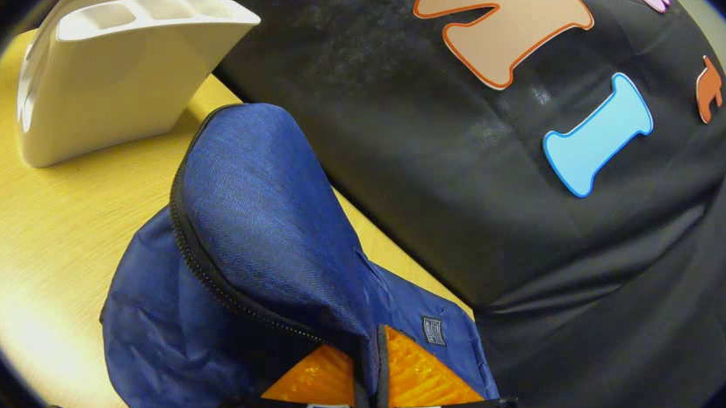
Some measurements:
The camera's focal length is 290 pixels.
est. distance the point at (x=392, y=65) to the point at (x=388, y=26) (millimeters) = 79
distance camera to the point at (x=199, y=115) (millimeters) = 356
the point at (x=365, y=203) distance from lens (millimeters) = 536
